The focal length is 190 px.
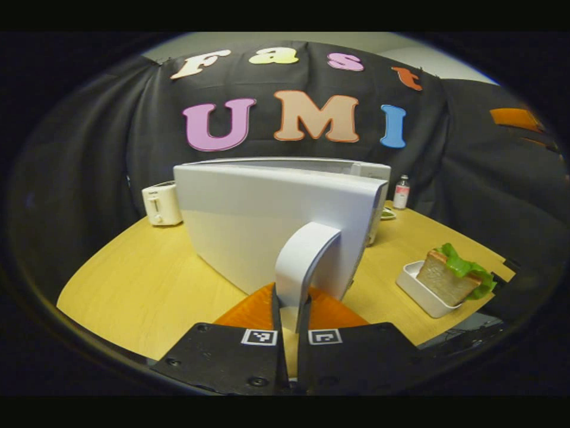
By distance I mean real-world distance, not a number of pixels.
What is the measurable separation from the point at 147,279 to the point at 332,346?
369 mm

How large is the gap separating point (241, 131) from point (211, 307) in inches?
27.06

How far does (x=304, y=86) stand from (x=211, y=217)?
0.721 m

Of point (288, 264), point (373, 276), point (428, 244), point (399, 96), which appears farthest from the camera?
point (399, 96)

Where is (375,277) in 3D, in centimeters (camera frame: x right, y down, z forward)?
(16.2, 12.9, 29.4)

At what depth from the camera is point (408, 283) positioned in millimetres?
238

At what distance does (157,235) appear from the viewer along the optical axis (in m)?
0.461

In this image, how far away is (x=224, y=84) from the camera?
56.4cm

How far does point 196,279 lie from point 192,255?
9.3 centimetres

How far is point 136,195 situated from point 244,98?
711mm

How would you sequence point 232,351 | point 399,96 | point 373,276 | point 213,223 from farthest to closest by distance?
point 399,96, point 373,276, point 213,223, point 232,351

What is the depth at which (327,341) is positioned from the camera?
2.54 inches

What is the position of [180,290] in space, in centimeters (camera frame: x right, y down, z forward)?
(-17.8, 14.3, 25.9)

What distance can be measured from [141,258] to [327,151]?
772 millimetres

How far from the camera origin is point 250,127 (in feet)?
2.193

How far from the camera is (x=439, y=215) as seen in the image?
79.2 cm

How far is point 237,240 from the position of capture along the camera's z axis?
0.652ft

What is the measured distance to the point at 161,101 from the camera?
0.549 m

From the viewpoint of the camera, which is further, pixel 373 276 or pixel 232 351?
pixel 373 276

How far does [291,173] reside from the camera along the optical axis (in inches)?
4.92

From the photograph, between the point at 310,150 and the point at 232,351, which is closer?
the point at 232,351

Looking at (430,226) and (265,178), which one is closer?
(265,178)

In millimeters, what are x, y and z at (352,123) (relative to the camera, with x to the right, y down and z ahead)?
(285, -439, 688)
